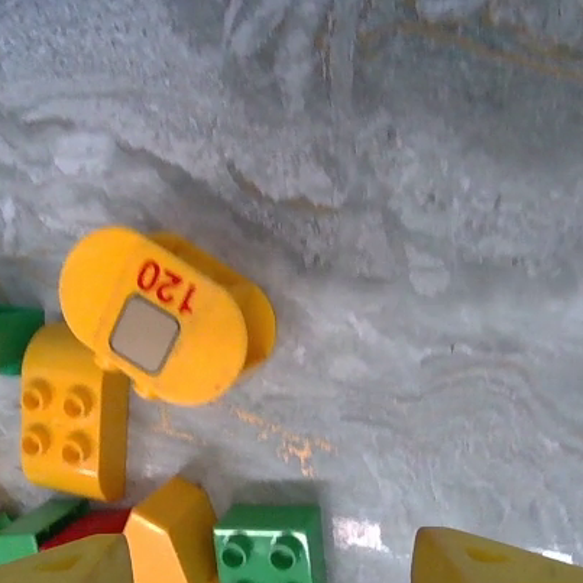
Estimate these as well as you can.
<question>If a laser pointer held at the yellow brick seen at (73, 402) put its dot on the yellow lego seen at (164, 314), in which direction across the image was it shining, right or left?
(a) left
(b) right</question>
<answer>(b) right</answer>
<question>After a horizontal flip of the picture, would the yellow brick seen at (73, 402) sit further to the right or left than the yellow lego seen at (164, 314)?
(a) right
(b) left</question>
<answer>(a) right</answer>
